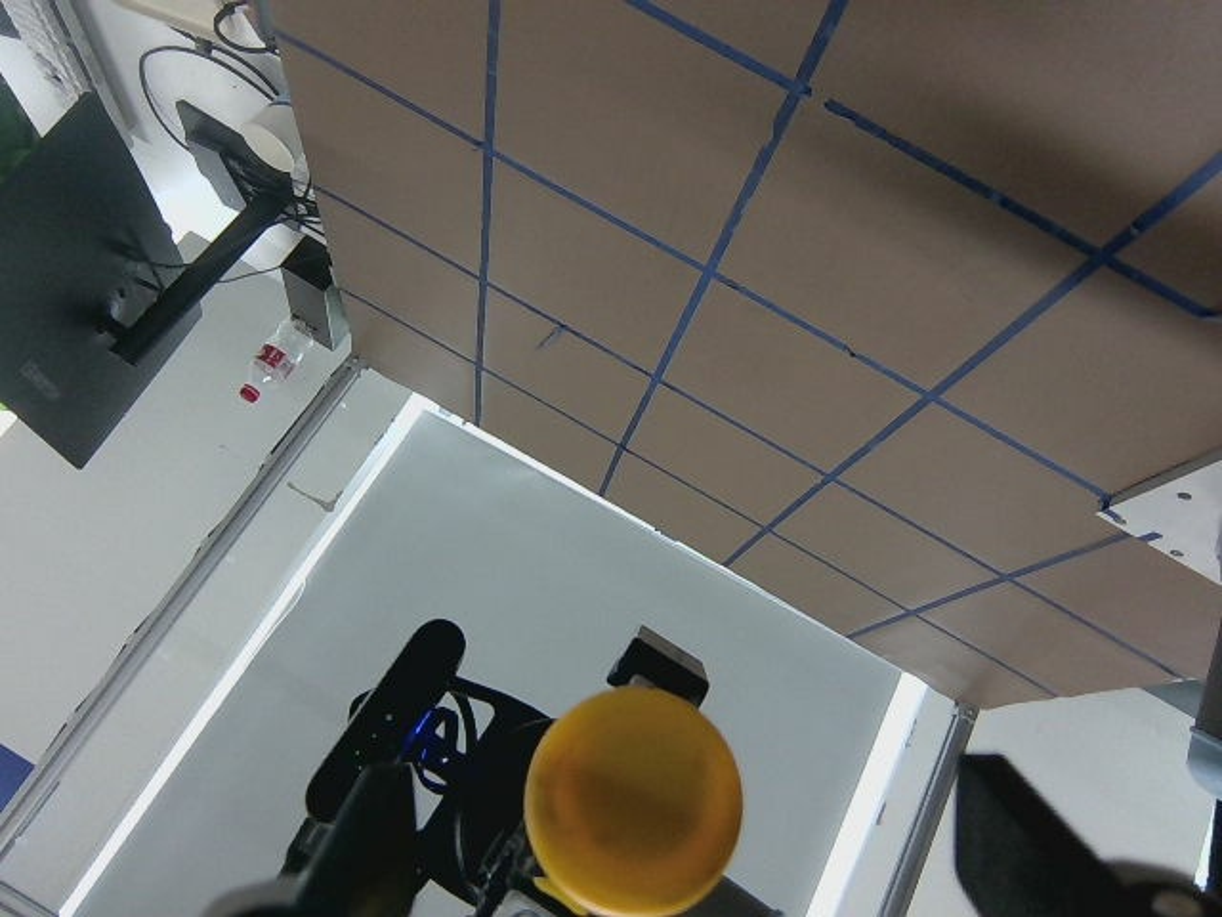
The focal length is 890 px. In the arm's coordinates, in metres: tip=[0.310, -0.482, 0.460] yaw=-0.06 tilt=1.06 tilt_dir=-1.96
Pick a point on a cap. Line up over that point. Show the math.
Cap: pixel (631, 795)
Going straight down, the gripper lands: above the image
Offset right in the image ≈ -0.008 m
Offset up in the image ≈ -0.023 m
Image right, in the arm's axes = (cos(yaw), sin(yaw)) = (cos(-0.06), sin(-0.06)) = (0.998, -0.060)
Image up, in the arm's axes = (-sin(yaw), cos(yaw)) = (0.060, 0.998)
Move = offset right × image right + offset up × image up = -0.008 × (0.998, -0.060) + (-0.023) × (0.060, 0.998) = (-0.009, -0.022) m
Target = tip + move = (0.310, -0.482) + (-0.009, -0.022) = (0.301, -0.504) m
Length of the move = √((-0.009)² + (-0.022)²) = 0.024 m
Lined up to begin with (within 0.02 m)? 0.024 ≥ 0.02, so no
